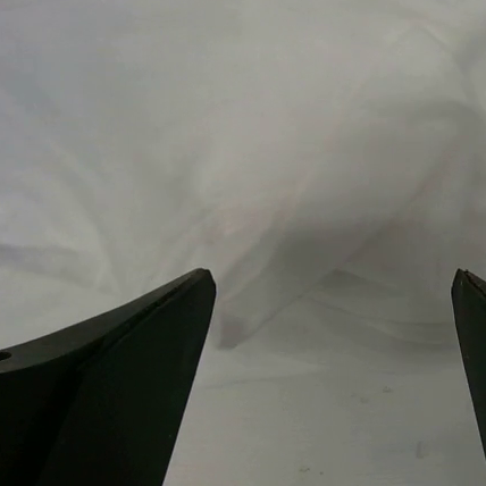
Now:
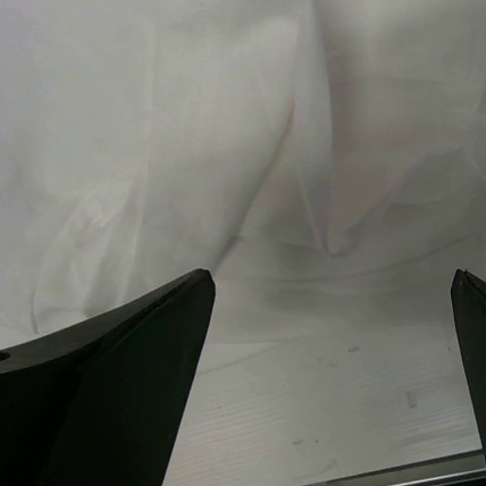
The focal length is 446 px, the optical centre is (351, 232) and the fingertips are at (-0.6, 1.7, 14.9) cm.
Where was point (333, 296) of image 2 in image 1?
[387, 337]
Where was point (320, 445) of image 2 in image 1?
[323, 478]
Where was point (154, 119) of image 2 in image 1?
[319, 162]
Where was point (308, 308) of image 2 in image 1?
[362, 342]
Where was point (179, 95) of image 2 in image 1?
[344, 150]
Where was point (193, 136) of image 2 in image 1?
[346, 179]
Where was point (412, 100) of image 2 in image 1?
out of view
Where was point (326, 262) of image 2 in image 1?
[390, 306]
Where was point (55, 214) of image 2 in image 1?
[195, 213]
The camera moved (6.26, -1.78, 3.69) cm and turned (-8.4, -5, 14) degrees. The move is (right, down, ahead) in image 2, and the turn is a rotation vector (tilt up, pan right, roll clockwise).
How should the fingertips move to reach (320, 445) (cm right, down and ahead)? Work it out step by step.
In image 1: (323, 478)
Lens distortion: small
With the camera's turn undone = (323, 478) rotated by (8.4, 5, -14) degrees = (411, 395)
Shift in x = 411 − 320 = 91 px
Pixels from centre = 411 − 351 = 60 px
Depth = (focal length × move right − pixels from centre × move ahead) / shift = (446 × 6.26 − 60 × 3.69) / 91 = (2791.96 − 221.4) / 91 = 2570.56 / 91 = 28.2 cm
Right of the camera = (x − centre x) × depth / focal length = (320 − 351) × 28.2 / 446 = -2.0 cm
Down from the camera = (y − centre y) × depth / focal length = (445 − 232) × 28.2 / 446 = 13.5 cm
Offset = (right, down, depth) − fingertips = (-2.0, 13.5, 28.2) − (-0.6, 1.7, 14.9) = (-1.4, 11.8, 13.3) cm
Is that point where the fingertips would close? no
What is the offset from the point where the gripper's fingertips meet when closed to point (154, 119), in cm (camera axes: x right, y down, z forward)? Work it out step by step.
In image 1: (319, 162)
Lens distortion: small
With the camera's turn undone = (319, 162) rotated by (8.4, 5, -14) degrees = (333, 99)
Shift in x = 333 − 154 = 179 px
Pixels from centre = 333 − 351 = -18 px
Depth = (focal length × move right − pixels from centre × move ahead) / shift = (446 × 6.26 − (-18) × 3.69) / 179 = (2791.96 − (-66.42)) / 179 = 2858.38 / 179 = 16.0 cm
Right of the camera = (x − centre x) × depth / focal length = (154 − 351) × 16.0 / 446 = -7.1 cm
Down from the camera = (y − centre y) × depth / focal length = (119 − 232) × 16.0 / 446 = -4.1 cm
Offset = (right, down, depth) − fingertips = (-7.1, -4.1, 16.0) − (-0.6, 1.7, 14.9) = (-6.5, -5.8, 1.1) cm
Is that point where the fingertips would close? no
